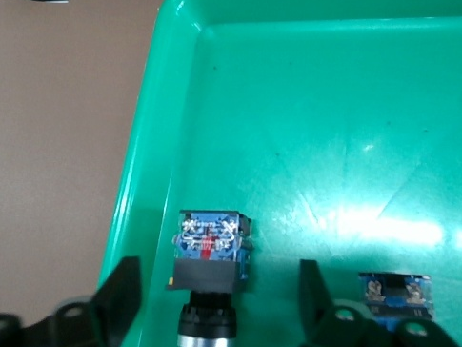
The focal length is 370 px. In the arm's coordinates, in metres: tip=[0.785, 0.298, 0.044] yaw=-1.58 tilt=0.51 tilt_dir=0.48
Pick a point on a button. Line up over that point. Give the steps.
Button: at (211, 250)
Going straight down, the gripper lands at: (231, 275)
Error right in the image ≈ -0.011 m
Error up in the image ≈ 0.012 m
Image right, in the arm's axes = (cos(yaw), sin(yaw)) = (cos(-1.58), sin(-1.58)) = (-0.009, -1.000)
Image up, in the arm's axes = (-sin(yaw), cos(yaw)) = (1.000, -0.009)
Move = error right × image right + error up × image up = -0.011 × (-0.009, -1.000) + 0.012 × (1.000, -0.009) = (0.012, 0.011) m
New position = tip + move = (0.785, 0.298) + (0.012, 0.011) = (0.797, 0.309) m
Distance to move = √(0.012² + 0.011²) = 0.016 m
Lined up to begin with (within 0.02 m)? 0.016 < 0.02, so yes
